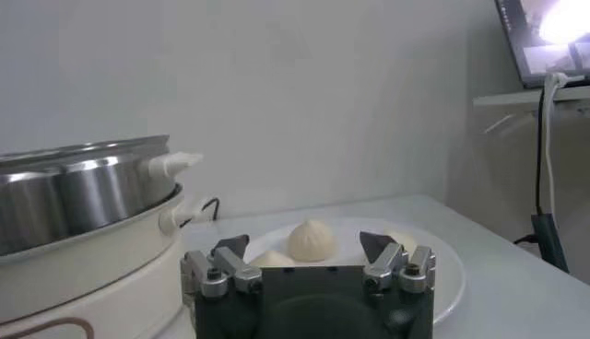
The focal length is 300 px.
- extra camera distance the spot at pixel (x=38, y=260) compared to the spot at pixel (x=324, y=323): 129mm
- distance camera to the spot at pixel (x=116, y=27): 622mm
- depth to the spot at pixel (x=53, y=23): 614mm
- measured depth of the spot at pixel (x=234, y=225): 677mm
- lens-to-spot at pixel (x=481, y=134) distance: 739mm
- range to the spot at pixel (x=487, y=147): 747mm
